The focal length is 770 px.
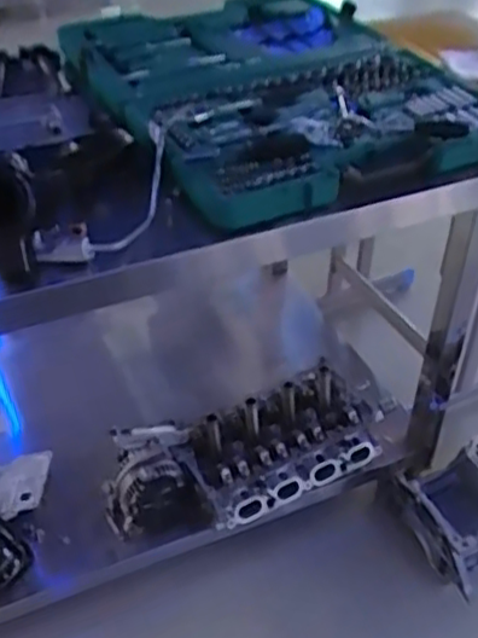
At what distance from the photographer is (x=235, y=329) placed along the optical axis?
1897 mm

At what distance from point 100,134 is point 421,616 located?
121.6 centimetres

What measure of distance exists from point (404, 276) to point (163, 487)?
1.005 metres

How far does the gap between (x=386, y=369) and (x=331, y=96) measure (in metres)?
0.940

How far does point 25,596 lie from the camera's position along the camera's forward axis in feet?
4.562

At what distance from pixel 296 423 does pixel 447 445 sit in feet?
1.564

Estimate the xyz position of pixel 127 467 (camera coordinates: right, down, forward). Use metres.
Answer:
(-0.213, 0.282, 1.457)

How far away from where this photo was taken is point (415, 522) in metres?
1.504

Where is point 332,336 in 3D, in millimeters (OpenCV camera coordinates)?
(254, 48, 2095)

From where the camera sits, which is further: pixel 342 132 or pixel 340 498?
pixel 340 498

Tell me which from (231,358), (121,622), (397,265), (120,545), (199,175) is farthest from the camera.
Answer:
(397,265)

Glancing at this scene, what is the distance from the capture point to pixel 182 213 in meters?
1.074

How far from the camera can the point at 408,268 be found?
2.103 metres

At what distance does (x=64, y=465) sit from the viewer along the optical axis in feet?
5.081

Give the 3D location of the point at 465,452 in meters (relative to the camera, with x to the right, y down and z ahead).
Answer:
(0.457, 0.269, 1.539)

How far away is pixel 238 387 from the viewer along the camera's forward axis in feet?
6.271

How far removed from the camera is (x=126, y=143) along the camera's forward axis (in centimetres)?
113.1

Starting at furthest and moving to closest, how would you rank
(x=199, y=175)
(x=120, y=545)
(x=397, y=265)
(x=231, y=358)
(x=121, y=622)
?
(x=397, y=265) > (x=231, y=358) > (x=121, y=622) > (x=120, y=545) > (x=199, y=175)

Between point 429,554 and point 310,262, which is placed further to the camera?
point 310,262

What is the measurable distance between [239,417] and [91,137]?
64.9cm

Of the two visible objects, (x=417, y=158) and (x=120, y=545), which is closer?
(x=417, y=158)

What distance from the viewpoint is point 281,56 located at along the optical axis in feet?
4.284

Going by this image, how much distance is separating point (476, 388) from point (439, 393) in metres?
0.367
